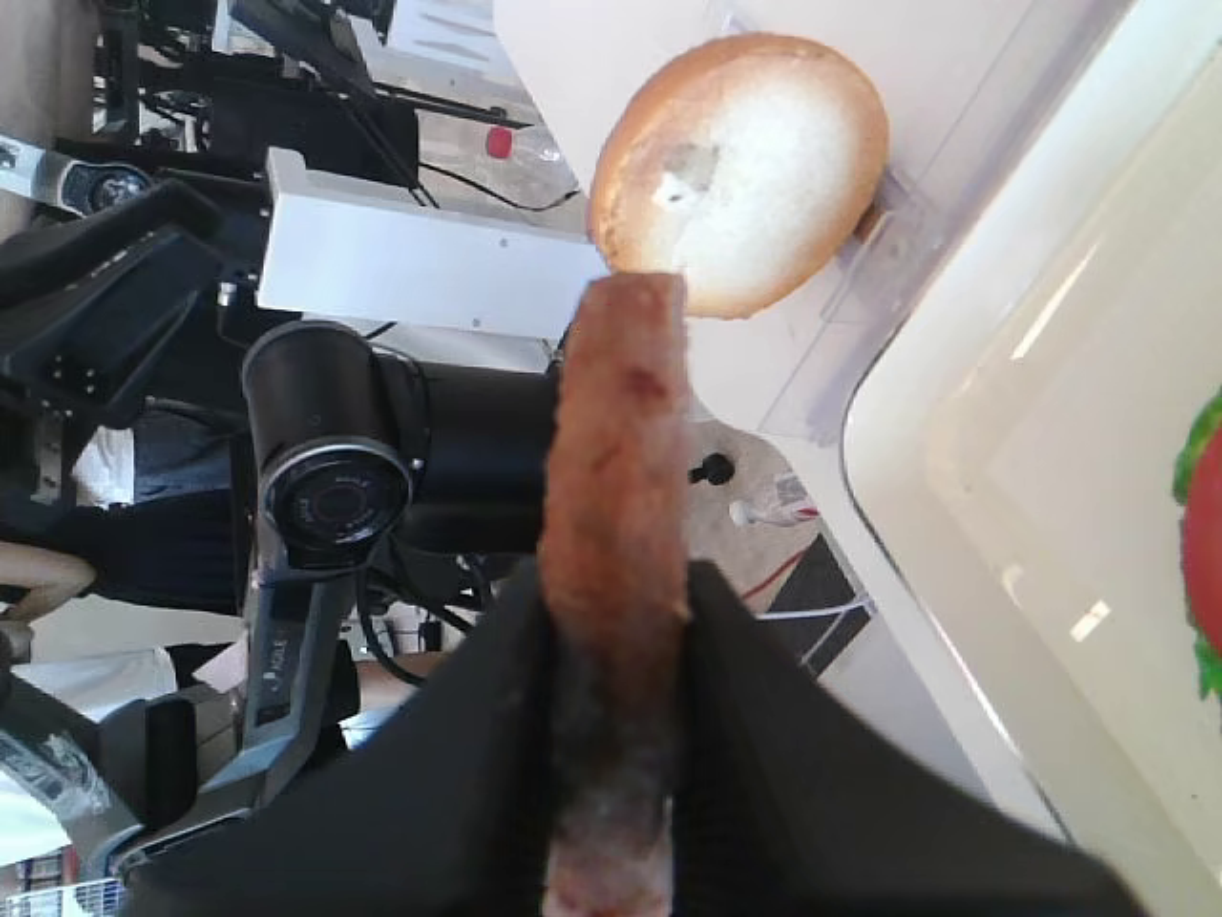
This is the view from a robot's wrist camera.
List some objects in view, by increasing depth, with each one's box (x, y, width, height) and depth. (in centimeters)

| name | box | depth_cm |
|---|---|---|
| white tray | [846, 61, 376, 854] | 26.4 |
| bread bun half | [590, 32, 298, 287] | 28.2 |
| clear plastic tray | [693, 0, 435, 443] | 28.8 |

